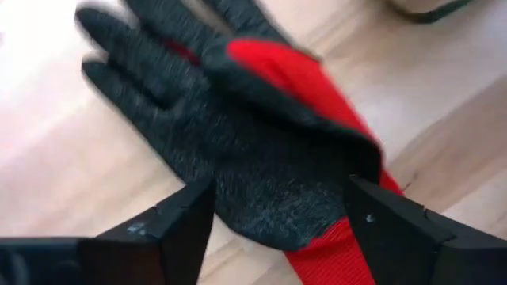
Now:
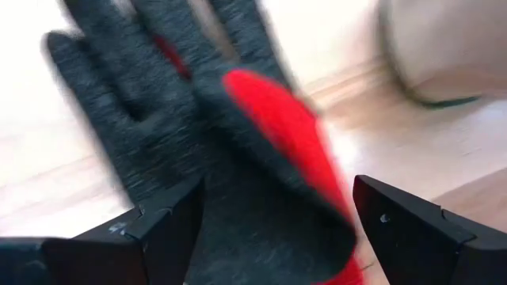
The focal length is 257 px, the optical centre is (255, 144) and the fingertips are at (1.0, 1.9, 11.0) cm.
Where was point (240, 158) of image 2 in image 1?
[259, 115]
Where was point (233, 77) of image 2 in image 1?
[233, 47]
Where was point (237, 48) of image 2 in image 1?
[231, 24]
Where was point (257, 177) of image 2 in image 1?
[278, 127]
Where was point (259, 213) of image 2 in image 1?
[290, 160]
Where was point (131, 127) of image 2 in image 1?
[163, 116]
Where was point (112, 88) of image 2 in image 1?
[140, 90]
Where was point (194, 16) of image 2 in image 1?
[190, 10]
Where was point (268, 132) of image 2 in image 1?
[277, 86]
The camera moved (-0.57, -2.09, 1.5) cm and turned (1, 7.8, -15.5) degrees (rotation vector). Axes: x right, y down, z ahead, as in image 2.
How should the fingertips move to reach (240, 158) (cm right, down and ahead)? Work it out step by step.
In image 1: (259, 115)
Lens distortion: small
Without the rotation = (259, 115) rotated by (-1, -7.8, 15.5) degrees = (231, 117)
Disparity in y = 117 - 158 = -41 px
Pixels from centre = 117 - 144 = -27 px
Depth = (focal length * move down - pixels from centre * move ahead) / disparity = (257 * (-2.09) - (-27) * 1.5) / (-41) = (-537.13 - (-40.5)) / (-41) = -496.63 / (-41) = 12.1 cm
Right of the camera = (x - centre x) * depth / focal length = (240 - 255) * 12.1 / 257 = -0.7 cm
Down from the camera = (y - centre y) * depth / focal length = (158 - 144) * 12.1 / 257 = 0.7 cm
Offset = (right, down, depth) - fingertips = (-0.7, 0.7, 12.1) - (1.0, 1.9, 11.0) = (-1.7, -1.2, 1.1) cm
If I closed now, would that point be between the fingertips? maybe
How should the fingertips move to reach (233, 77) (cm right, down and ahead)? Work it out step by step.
In image 1: (233, 47)
Lens distortion: small
Without the rotation = (233, 47) rotated by (-1, -7.8, 15.5) degrees = (224, 44)
Disparity in y = 44 - 77 = -33 px
Pixels from centre = 44 - 144 = -100 px
Depth = (focal length * move down - pixels from centre * move ahead) / disparity = (257 * (-2.09) - (-100) * 1.5) / (-33) = (-537.13 - (-150)) / (-33) = -387.13 / (-33) = 11.7 cm
Right of the camera = (x - centre x) * depth / focal length = (233 - 255) * 11.7 / 257 = -1.0 cm
Down from the camera = (y - centre y) * depth / focal length = (77 - 144) * 11.7 / 257 = -3.1 cm
Offset = (right, down, depth) - fingertips = (-1.0, -3.1, 11.7) - (1.0, 1.9, 11.0) = (-2.0, -5.0, 0.7) cm
If I closed now, would that point be between the fingertips? no
